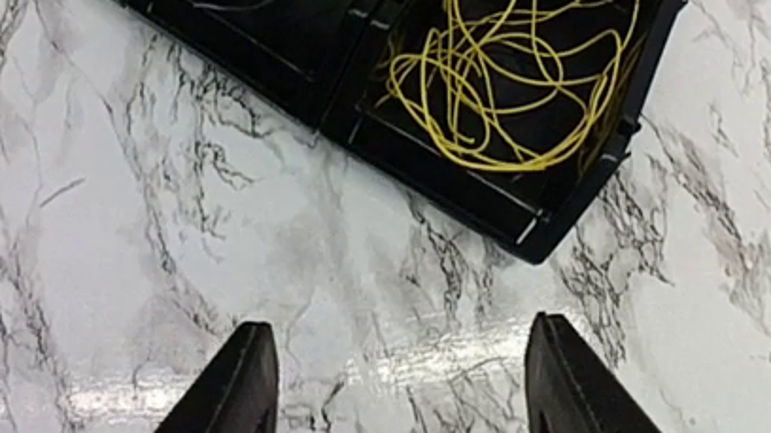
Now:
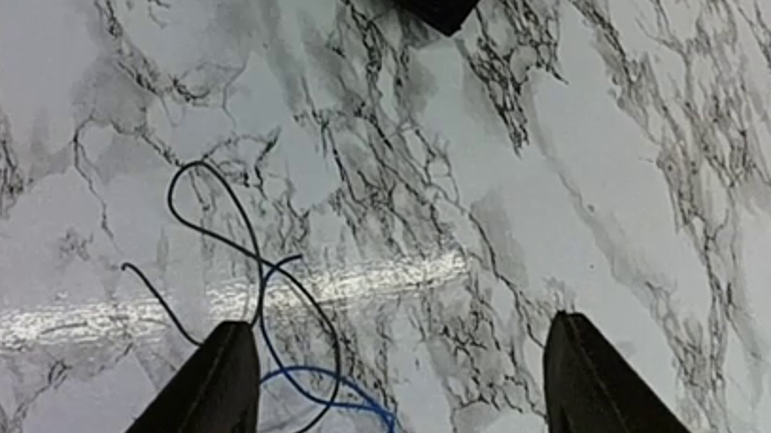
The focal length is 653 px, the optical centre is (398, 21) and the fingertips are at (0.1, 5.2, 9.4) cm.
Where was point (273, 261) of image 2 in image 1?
out of view
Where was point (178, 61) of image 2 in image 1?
[237, 299]
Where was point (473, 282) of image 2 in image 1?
out of view
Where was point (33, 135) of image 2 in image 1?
[90, 372]
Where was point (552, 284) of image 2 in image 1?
out of view
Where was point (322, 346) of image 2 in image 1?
out of view
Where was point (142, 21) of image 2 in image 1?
[196, 255]
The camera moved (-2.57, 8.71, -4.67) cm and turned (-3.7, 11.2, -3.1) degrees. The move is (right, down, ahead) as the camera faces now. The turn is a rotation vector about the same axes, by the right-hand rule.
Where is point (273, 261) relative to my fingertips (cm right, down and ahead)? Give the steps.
Match in image 1: out of view, so can't triangulate
Estimated depth ≈ 29.1 cm
Right of the camera ≈ -5.9 cm
Down from the camera ≈ 11.3 cm
From the fingertips = (right, down, depth) - fingertips = (-5.9, 11.3, 29.1) - (0.1, 5.2, 9.4) = (-6.0, 6.1, 19.7) cm
Between the fingers? no
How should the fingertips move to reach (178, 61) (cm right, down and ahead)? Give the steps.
Match in image 1: (237, 299)
Lens distortion: too large to triangulate
Estimated depth ≈ 31.6 cm
Right of the camera ≈ -11.1 cm
Down from the camera ≈ 2.0 cm
From the fingertips = (right, down, depth) - fingertips = (-11.1, 2.0, 31.6) - (0.1, 5.2, 9.4) = (-11.2, -3.2, 22.2) cm
Between the fingers? no
